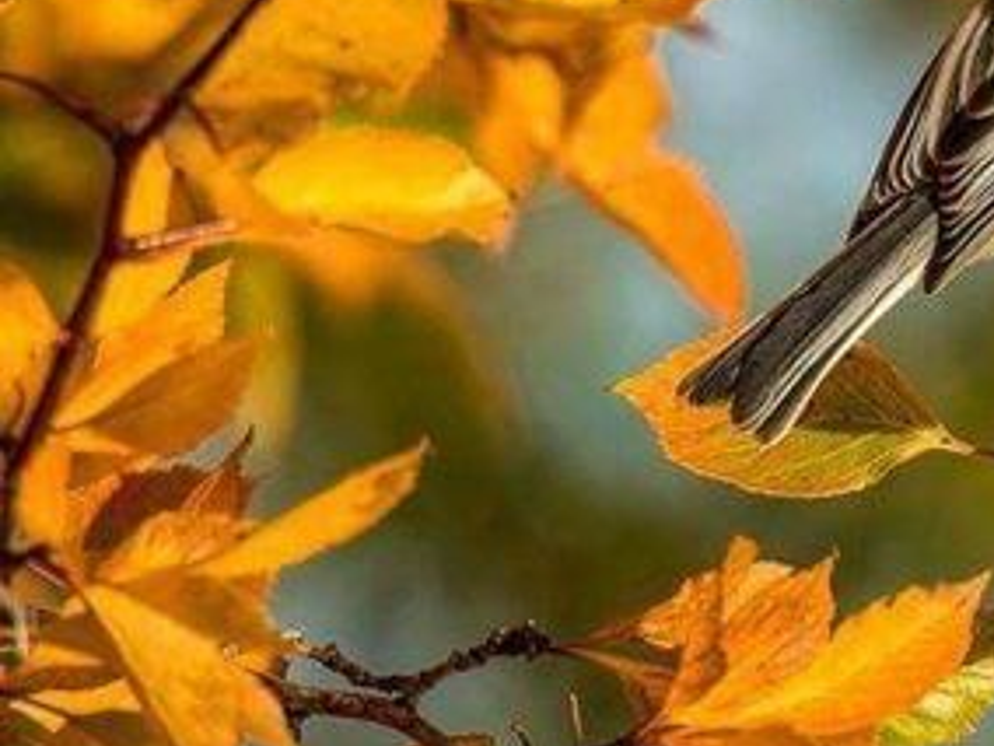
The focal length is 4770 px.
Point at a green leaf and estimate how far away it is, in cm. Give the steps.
Location: (813, 450)
Edges: (617, 394), (960, 443)
Size in pixels = √((960 - 617)² + (443 - 394)²) = 346 px
Actual size ≈ 6.0 cm
Depth = focal length · actual size / size in pixels = 4770 · 6.0 / 346 = 82.7 cm
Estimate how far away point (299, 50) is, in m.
0.825
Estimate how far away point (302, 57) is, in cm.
82.5
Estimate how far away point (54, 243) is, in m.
1.131
